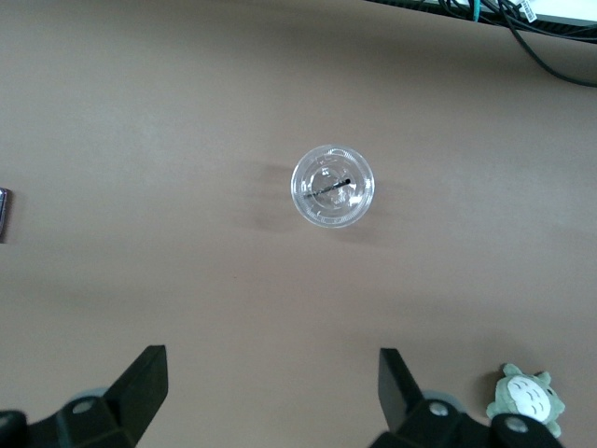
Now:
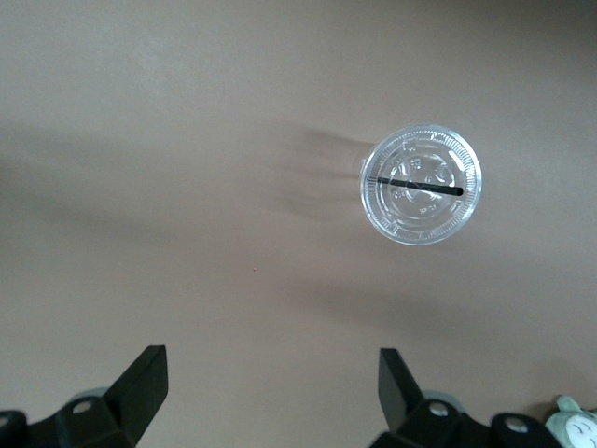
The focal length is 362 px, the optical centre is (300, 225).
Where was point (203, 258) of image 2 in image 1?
[195, 271]
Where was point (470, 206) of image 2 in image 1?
[369, 196]
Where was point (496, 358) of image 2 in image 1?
[443, 335]
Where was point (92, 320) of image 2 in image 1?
[109, 332]
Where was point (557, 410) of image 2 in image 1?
[503, 376]
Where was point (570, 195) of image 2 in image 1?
[472, 193]
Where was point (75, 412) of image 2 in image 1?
on the gripper
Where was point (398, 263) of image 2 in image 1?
[348, 260]
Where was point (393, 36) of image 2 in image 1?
[318, 94]
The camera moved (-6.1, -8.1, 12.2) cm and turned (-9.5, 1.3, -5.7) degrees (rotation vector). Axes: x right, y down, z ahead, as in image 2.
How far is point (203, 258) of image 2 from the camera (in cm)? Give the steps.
In image 1: (195, 271)
Lens distortion: small
With the camera's turn undone = (195, 271) rotated by (9.5, -1.3, 5.7) degrees = (185, 200)
Shift in y = 200 − 258 = -58 px
Pixels from centre = 200 − 225 = -25 px
Depth = (focal length × move down − pixels from centre × move ahead) / shift = (362 × (-8.1) − (-25) × 12.2) / (-58) = (-2932.2 − (-305)) / (-58) = -2627.2 / (-58) = 45.3 cm
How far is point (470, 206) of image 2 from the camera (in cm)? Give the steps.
In image 1: (369, 196)
Lens distortion: small
With the camera's turn undone = (369, 196) rotated by (9.5, -1.3, 5.7) degrees = (368, 141)
Shift in x = 368 − 470 = -102 px
Pixels from centre = 368 − 300 = 68 px
Depth = (focal length × move right − pixels from centre × move ahead) / shift = (362 × (-6.1) − 68 × 12.2) / (-102) = (-2208.2 − 829.6) / (-102) = -3037.8 / (-102) = 29.8 cm
